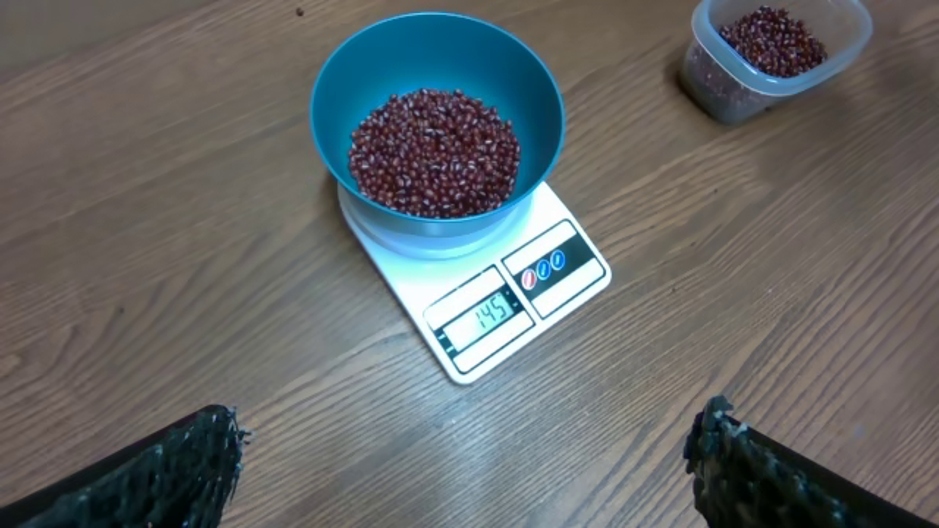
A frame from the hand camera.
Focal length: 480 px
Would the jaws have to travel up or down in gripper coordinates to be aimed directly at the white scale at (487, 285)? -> down
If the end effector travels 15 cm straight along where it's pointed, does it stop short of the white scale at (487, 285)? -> yes
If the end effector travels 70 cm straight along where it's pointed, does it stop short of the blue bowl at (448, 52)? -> no
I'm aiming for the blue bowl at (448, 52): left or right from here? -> left
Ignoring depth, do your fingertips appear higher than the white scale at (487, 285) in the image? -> no
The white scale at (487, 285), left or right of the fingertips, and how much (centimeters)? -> 1.3 cm to the right
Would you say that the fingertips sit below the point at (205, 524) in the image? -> no
